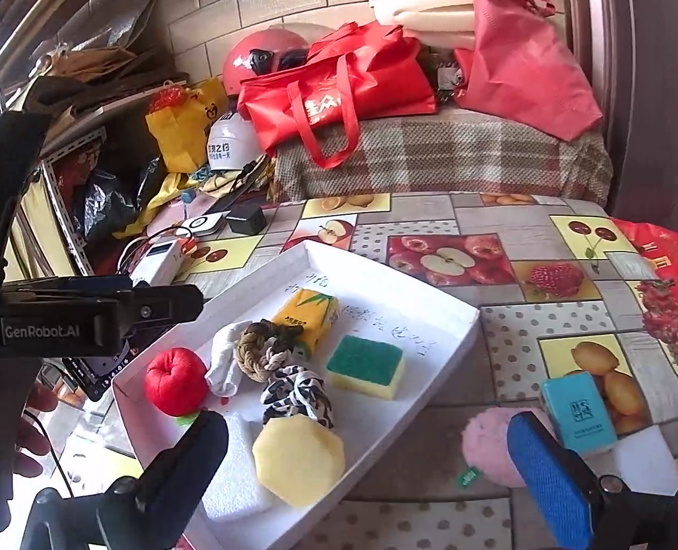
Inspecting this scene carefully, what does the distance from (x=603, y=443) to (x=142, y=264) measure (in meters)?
0.639

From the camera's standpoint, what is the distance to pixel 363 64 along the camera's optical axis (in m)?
0.550

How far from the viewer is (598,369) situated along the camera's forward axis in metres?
0.241

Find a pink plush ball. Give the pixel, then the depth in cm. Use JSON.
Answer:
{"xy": [488, 450], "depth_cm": 18.4}

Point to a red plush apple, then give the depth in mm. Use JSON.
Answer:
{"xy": [176, 379], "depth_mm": 271}

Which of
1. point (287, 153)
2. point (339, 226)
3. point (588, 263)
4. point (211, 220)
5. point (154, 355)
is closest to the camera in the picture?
point (154, 355)

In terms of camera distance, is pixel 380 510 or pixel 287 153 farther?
pixel 287 153

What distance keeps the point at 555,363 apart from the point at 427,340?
132 mm

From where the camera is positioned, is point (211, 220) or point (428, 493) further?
point (211, 220)

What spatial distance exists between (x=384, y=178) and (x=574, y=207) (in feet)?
1.277

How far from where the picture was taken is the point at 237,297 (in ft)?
1.278

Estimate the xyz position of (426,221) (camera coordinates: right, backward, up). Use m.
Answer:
(0.135, -0.507, 0.086)

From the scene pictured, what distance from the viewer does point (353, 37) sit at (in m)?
0.579

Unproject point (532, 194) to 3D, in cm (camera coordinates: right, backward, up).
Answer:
(38.2, -58.3, 17.5)

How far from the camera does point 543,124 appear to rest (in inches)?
19.46

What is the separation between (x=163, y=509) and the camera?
0.198 ft

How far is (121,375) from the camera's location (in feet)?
0.974

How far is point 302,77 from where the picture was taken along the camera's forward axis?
0.615 m

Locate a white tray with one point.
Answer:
[428,383]

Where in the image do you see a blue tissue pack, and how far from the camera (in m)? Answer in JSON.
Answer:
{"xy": [579, 412], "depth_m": 0.193}

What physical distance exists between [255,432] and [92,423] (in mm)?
236
